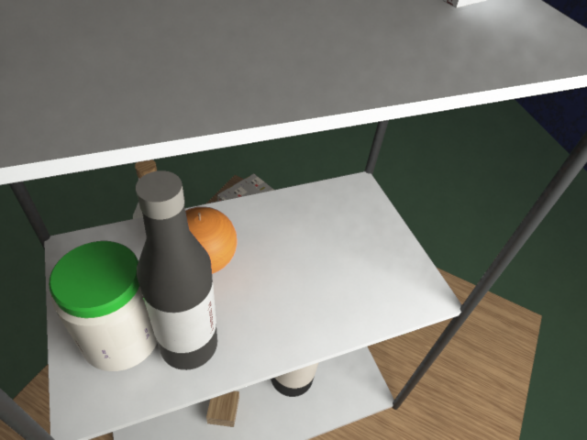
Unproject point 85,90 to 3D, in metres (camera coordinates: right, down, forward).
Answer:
(-0.103, -0.064, 0.222)

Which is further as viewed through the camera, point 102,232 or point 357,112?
point 102,232

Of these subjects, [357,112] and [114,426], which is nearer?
[357,112]

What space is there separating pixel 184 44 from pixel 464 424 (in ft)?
2.495

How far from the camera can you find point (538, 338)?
1.955 meters

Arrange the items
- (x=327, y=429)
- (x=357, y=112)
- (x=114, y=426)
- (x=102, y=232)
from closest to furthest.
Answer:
(x=357, y=112), (x=114, y=426), (x=102, y=232), (x=327, y=429)

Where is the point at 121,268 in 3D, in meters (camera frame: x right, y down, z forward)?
(-0.149, 0.042, 0.387)

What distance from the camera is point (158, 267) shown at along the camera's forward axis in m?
0.336

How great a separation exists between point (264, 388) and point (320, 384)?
9.7 centimetres

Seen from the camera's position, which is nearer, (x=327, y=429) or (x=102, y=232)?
(x=102, y=232)

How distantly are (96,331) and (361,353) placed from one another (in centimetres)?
55.1

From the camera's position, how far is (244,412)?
733 mm

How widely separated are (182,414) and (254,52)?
639mm

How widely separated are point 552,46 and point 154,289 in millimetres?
333

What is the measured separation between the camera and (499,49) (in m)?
0.291

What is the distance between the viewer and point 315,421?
735mm

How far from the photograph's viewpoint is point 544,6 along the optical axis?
0.345m

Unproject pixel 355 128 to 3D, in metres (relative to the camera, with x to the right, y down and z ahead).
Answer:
(0.393, -0.580, 2.845)

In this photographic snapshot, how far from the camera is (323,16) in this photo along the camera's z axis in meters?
0.301

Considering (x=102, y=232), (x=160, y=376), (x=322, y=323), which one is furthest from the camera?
(x=102, y=232)

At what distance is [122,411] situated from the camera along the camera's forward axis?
422 millimetres

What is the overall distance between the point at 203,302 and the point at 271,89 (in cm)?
20.9

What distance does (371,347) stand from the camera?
83.9 cm
